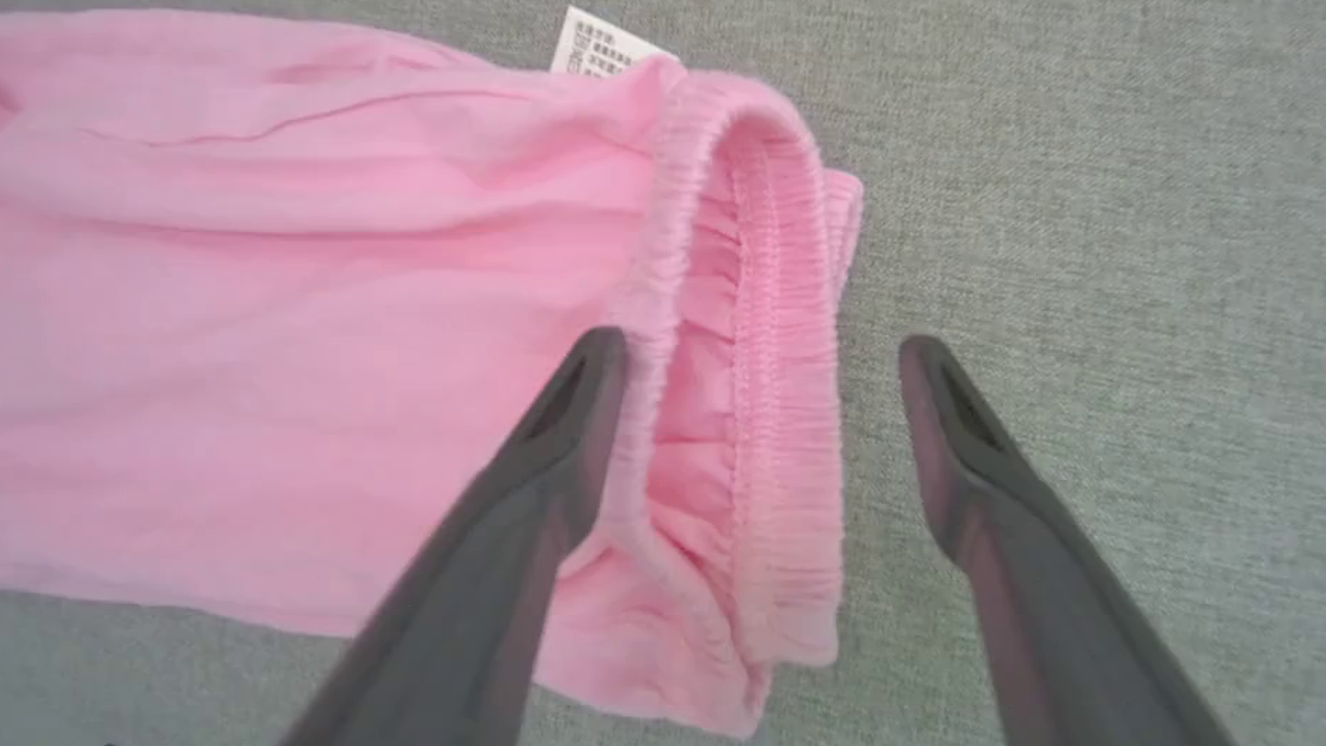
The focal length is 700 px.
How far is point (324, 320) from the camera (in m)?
0.150
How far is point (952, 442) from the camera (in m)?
0.085
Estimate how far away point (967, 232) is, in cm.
14.2
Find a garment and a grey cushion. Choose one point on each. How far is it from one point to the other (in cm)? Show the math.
Garment: at (237, 244), depth ~ 15.7 cm
Grey cushion: at (1194, 30), depth ~ 14.0 cm
Difference in the image plane ~ 21.1 cm
Depth difference = 15.7 - 14.0 = 1.7 cm
Straight-line distance = sqrt(difference in the image plane**2 + depth difference**2) = sqrt(21.1**2 + 1.7**2) = 21.2 cm
